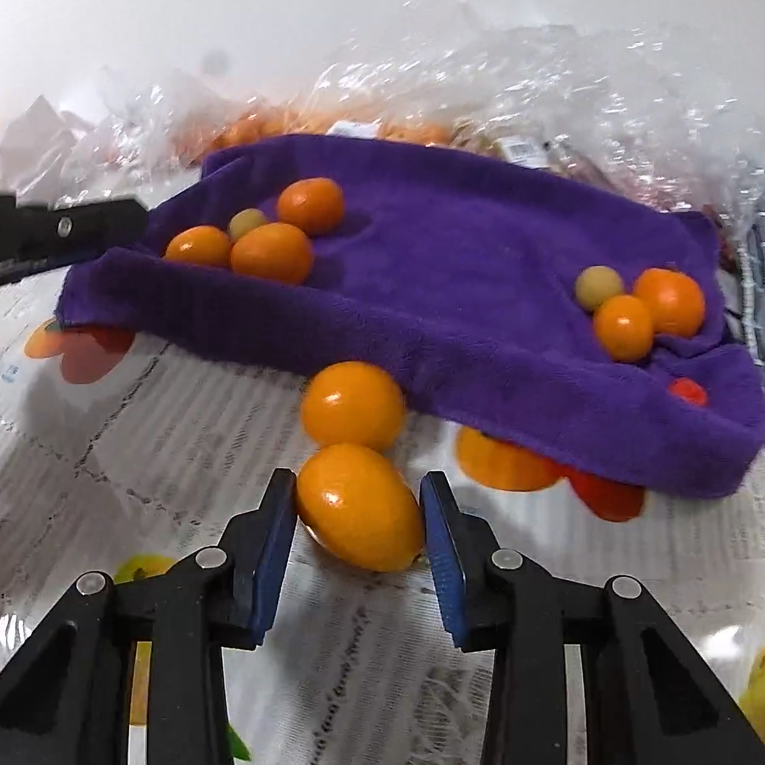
Question: If the pale round fruit at [599, 284]'s image x-coordinate (increasing rightward) were mistakenly reported using the orange at [356, 505]'s, would the value be too small or too large?
Answer: too small

Question: After swapping the pale round fruit at [599, 284] with the orange at [356, 505], is the orange at [356, 505] on the right or left side of the pale round fruit at [599, 284], as seen by the camera?
Answer: right

